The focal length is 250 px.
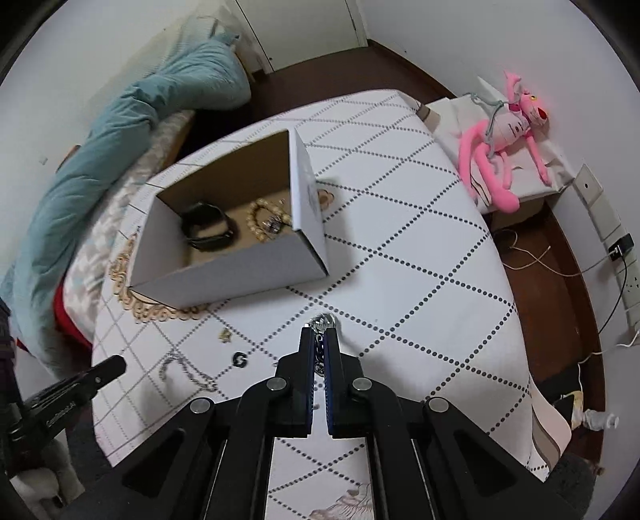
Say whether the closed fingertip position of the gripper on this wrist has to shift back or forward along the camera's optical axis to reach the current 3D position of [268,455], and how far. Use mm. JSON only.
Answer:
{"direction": "back", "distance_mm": 80}

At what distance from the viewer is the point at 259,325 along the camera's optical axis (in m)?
0.205

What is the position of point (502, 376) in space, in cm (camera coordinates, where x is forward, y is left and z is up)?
(13.0, -13.4, -7.6)

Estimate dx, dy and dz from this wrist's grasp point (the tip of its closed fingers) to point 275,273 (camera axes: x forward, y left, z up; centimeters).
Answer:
(5.7, 3.3, 3.5)

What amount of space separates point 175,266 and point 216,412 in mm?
232

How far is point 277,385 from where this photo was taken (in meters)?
0.072

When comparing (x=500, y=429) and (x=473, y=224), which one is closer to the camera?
(x=500, y=429)

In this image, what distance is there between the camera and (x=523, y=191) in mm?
410

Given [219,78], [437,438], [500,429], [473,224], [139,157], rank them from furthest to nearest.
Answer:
[219,78], [139,157], [473,224], [500,429], [437,438]

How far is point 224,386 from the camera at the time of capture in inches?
7.50

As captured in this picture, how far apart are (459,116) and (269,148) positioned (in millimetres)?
666

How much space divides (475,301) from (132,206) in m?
0.582

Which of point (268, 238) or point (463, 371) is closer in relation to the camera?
point (463, 371)

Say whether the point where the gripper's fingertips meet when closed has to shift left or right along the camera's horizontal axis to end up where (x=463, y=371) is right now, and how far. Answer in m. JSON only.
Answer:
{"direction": "right", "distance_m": 0.102}

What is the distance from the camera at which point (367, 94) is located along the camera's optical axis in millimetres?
304

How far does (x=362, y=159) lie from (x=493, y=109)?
1.912 feet

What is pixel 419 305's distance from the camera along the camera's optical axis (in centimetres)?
17.3

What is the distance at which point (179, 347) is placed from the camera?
0.221m

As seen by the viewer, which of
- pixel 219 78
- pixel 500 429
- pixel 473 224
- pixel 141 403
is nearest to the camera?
pixel 500 429

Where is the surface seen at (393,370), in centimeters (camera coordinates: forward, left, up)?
(16.0, -5.3, -7.0)

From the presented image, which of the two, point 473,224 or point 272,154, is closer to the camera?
point 473,224

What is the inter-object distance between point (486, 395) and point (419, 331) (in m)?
0.075

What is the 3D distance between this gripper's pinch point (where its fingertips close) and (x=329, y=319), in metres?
0.058

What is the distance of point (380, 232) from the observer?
0.206 metres

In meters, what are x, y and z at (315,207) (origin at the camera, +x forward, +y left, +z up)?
(0.201, 0.003, 0.054)

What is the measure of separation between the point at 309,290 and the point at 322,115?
26.2 cm

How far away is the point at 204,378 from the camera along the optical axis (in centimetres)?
19.9
